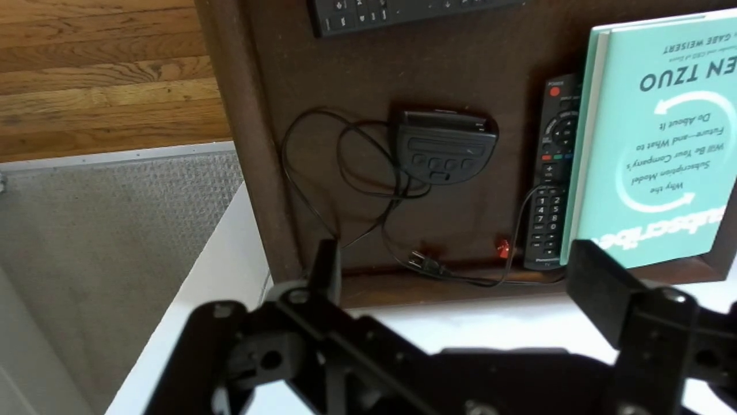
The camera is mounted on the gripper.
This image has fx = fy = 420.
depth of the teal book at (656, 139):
37.0 centimetres
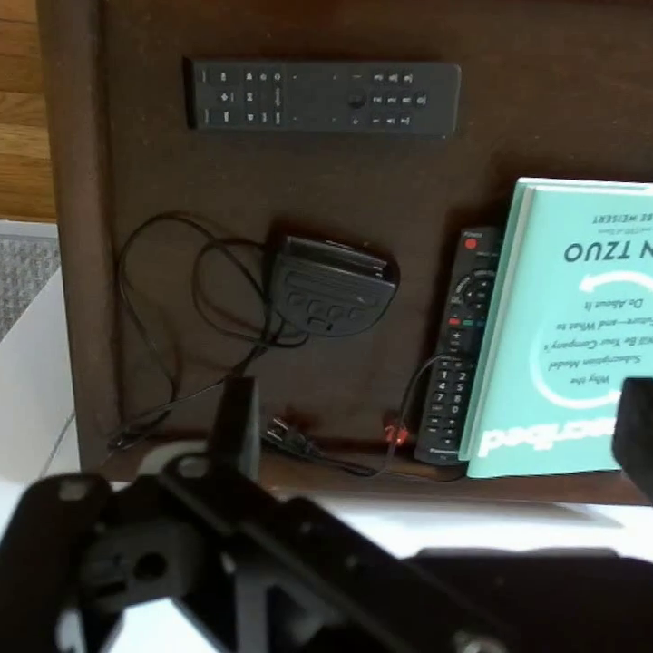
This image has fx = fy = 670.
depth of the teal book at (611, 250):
46.4 centimetres
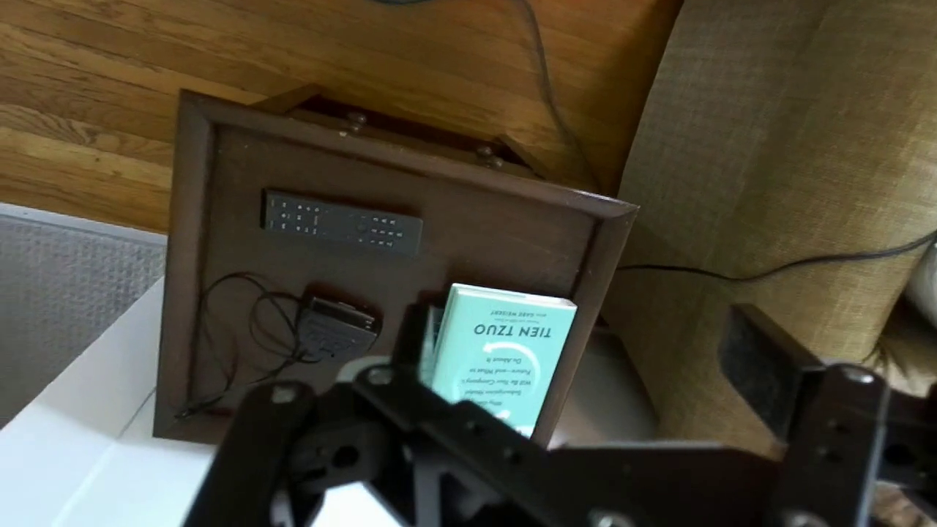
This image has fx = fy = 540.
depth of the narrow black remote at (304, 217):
59.7 centimetres
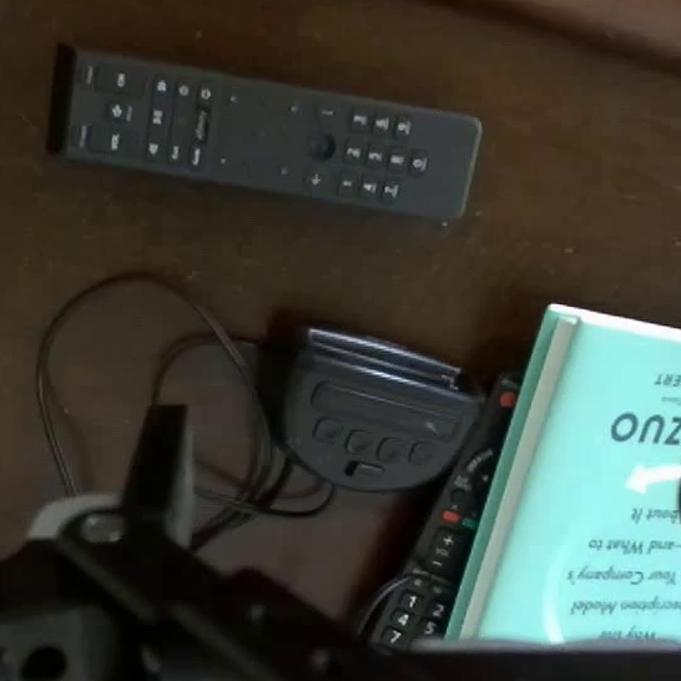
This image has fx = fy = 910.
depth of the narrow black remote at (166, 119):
37.7 centimetres
